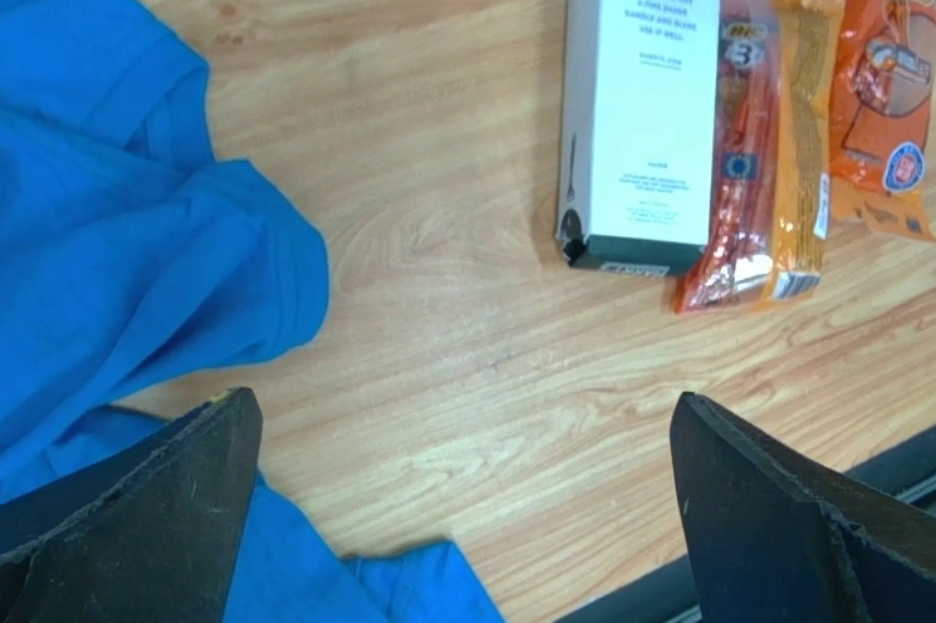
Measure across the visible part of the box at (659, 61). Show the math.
True size ≈ 6.2 cm
Endpoints: (566, 57), (717, 64)
Size in pixels = √((717 - 566)² + (64 - 57)²) = 151 px
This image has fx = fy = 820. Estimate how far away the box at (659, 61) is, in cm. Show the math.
Distance = focal length × true size / size in pixels = 820 × 6.2 / 151 = 33.7 cm
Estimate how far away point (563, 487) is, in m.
0.35
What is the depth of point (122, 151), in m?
0.28
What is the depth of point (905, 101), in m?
0.38
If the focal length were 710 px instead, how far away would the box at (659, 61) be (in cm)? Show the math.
Distance = focal length × true size / size in pixels = 710 × 6.2 / 151 = 29.2 cm
